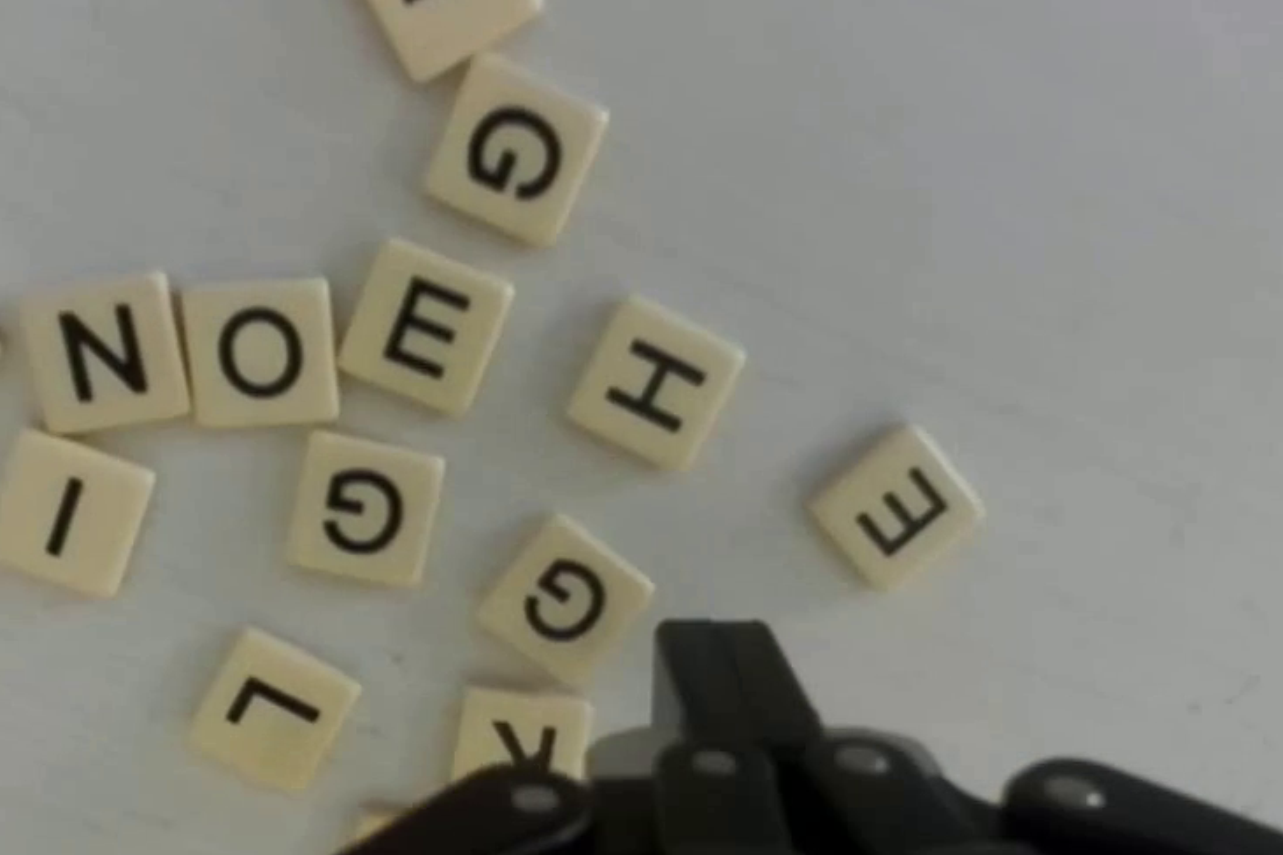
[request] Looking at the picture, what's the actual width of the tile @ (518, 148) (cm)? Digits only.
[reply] 1.8
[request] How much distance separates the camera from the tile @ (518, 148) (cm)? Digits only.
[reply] 16.2
